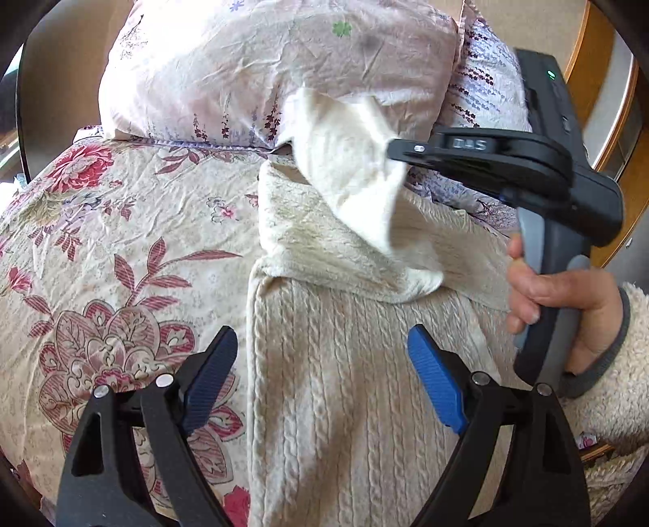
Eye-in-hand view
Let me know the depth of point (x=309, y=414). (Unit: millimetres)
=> Its depth is about 124 millimetres.
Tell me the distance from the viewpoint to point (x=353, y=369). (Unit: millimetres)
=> Close to 152 millimetres.
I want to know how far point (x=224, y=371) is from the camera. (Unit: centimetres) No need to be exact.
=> Close to 9 centimetres.
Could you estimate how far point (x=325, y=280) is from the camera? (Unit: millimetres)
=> It's 187 millimetres away.
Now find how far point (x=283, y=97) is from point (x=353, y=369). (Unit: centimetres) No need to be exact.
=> Estimated: 30 centimetres.
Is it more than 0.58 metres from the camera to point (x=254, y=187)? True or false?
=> false
